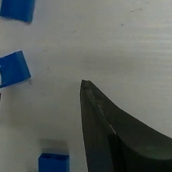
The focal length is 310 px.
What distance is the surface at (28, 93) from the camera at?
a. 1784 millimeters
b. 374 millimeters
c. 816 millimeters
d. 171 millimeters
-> d
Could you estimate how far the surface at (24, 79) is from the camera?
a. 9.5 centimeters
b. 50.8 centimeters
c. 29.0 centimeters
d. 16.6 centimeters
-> d
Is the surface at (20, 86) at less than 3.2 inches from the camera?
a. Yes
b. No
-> b
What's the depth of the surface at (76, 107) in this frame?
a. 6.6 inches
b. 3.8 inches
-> a
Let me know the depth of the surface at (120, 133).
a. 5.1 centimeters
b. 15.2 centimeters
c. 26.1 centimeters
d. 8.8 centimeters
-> d
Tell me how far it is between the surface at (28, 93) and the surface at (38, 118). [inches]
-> 0.6 inches.
